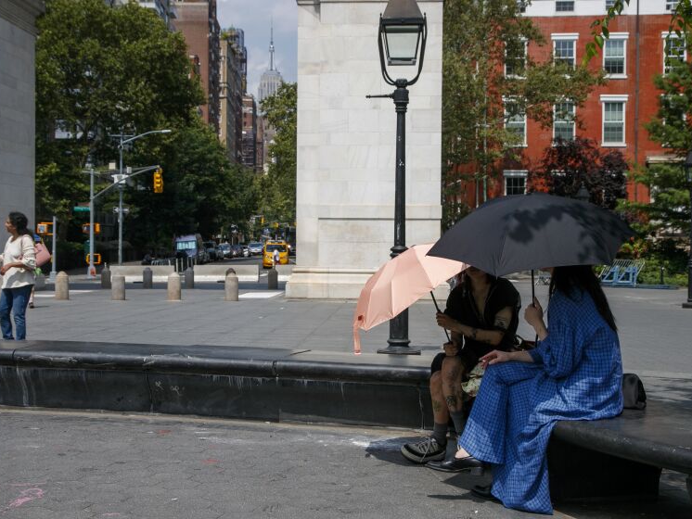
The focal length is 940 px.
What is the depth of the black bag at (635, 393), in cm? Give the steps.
Endpoints: (634, 373), (634, 410)
Physical span: about 23.9 cm
Span in pixels = 410 - 373 = 37 px
Distance = focal length * physical span / span in pixels = 940 * 23.9 / 37 = 607.2 cm
